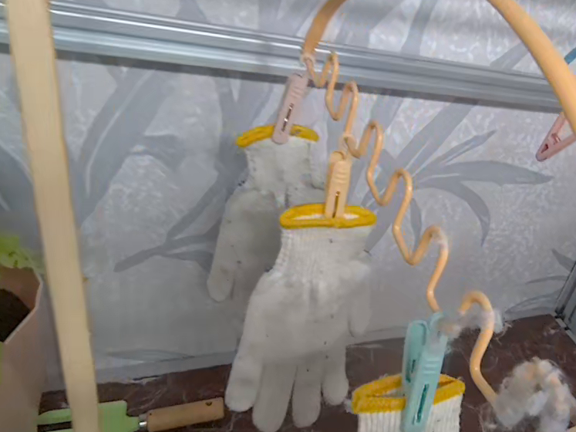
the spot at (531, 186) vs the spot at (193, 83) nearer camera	The spot at (193, 83)
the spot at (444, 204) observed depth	723 mm
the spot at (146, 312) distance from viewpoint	688 mm
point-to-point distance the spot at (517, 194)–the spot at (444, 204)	132 mm
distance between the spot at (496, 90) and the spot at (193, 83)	342 mm
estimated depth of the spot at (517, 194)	751 mm
